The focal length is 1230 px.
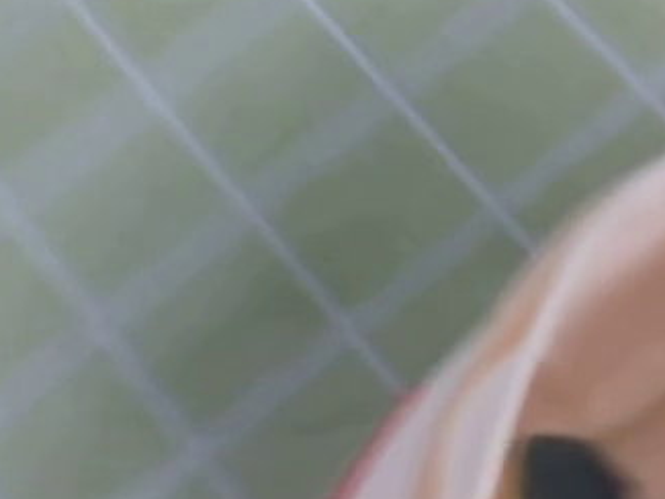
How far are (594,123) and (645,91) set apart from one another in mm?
19

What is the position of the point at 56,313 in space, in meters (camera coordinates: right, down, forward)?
(-0.074, 0.017, 0.328)

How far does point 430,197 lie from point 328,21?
0.06 meters

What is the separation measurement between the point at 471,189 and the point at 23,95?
5.07 inches

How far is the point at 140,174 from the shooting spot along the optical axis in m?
0.34

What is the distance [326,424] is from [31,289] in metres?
0.09

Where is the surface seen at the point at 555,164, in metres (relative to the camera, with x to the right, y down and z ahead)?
(0.060, -0.023, 0.340)

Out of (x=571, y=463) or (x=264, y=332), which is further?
(x=264, y=332)

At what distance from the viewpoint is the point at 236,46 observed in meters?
0.35

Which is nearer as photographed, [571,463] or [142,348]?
[571,463]

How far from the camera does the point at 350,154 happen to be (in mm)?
340

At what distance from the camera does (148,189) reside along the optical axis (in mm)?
337

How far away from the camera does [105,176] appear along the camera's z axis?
339 millimetres

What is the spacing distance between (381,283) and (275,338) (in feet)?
0.10

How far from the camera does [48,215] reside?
0.34m

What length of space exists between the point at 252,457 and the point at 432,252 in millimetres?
72

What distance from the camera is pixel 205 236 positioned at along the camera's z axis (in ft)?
1.09

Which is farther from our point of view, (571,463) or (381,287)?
(381,287)

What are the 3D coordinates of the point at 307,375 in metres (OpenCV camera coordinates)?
(-0.006, 0.033, 0.322)

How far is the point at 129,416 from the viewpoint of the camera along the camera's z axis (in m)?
0.32

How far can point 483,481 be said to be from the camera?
22.4 centimetres
